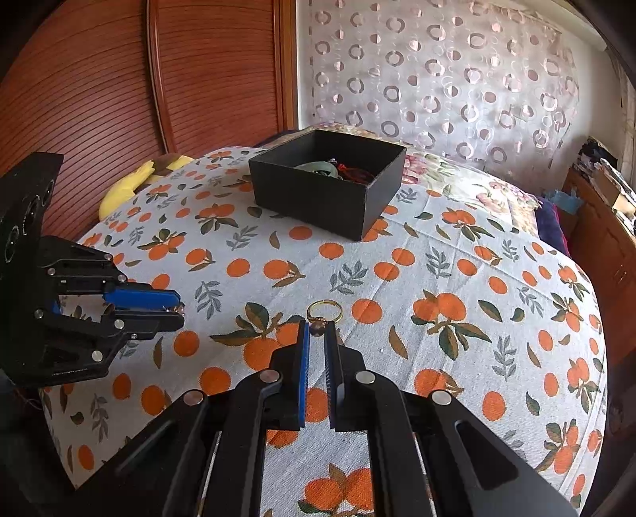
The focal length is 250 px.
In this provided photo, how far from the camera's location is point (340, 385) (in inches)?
3.02

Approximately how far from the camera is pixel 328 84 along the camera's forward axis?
1719 mm

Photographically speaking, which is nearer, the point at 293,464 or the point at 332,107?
the point at 293,464

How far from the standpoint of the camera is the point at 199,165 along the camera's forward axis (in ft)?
1.222

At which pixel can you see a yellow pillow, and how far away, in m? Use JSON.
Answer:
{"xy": [127, 187], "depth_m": 0.431}

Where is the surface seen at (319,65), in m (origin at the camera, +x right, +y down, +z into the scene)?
(0.026, -1.794, 1.616)

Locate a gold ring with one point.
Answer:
(324, 310)

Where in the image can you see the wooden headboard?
[119,80]

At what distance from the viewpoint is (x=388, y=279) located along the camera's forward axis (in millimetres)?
185

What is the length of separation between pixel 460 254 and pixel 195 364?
23.7 centimetres

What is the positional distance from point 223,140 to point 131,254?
0.946 metres

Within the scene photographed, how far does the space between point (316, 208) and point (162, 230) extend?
0.180 meters

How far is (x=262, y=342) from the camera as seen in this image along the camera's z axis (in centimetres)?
15.2

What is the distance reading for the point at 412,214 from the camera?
24.6 centimetres

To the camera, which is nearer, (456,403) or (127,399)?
(456,403)

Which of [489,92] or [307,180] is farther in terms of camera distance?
[489,92]

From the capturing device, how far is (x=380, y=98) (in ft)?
5.307

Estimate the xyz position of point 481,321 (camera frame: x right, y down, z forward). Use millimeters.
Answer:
(125, 41, 153)

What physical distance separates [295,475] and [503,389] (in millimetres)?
142

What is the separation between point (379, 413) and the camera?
61mm
